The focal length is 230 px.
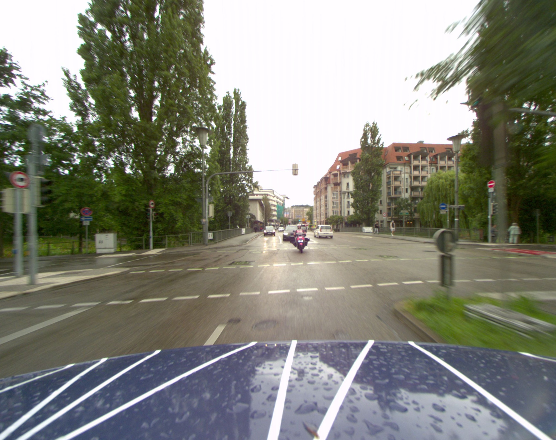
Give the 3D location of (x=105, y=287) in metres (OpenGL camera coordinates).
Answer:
(-5.24, -2.07, -7.35)

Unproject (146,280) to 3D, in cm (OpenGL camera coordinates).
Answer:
(-440, -205, -801)

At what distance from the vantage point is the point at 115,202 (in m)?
17.6

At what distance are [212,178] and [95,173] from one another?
9.80 meters

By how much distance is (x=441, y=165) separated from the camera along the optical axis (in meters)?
58.4

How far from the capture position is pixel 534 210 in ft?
61.7

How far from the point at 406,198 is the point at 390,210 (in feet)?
26.8

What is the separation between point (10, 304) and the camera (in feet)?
19.6

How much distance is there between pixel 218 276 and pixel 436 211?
2170 inches

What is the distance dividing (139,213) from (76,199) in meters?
3.72

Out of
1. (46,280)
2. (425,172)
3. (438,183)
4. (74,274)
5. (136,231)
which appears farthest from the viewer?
(425,172)

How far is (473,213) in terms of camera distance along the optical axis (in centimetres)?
2117

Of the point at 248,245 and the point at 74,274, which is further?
the point at 248,245

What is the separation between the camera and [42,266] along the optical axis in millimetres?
12930

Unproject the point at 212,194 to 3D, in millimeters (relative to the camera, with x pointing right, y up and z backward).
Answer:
(-5376, 2128, -19618)

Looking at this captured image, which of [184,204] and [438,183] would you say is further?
[438,183]

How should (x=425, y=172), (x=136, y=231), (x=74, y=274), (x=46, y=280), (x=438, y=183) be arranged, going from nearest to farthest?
(x=46, y=280) < (x=74, y=274) < (x=136, y=231) < (x=438, y=183) < (x=425, y=172)

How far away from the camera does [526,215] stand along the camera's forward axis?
63.2 feet

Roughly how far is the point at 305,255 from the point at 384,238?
16.8 metres

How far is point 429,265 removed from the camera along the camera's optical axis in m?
8.82

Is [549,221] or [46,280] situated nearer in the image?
[46,280]

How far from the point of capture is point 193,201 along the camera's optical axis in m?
19.2

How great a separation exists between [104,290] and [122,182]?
1172 cm
